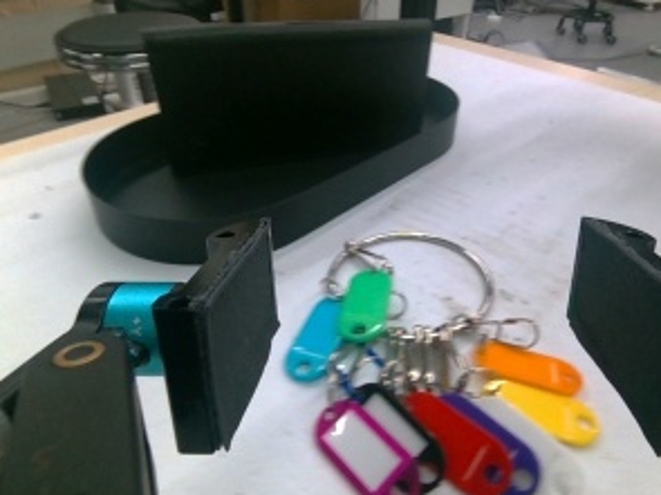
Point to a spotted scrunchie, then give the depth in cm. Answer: can't see any spotted scrunchie
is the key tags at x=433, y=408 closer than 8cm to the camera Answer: no
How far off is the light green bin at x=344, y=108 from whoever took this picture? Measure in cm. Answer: not in view
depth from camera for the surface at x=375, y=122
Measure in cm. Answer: 36.7cm
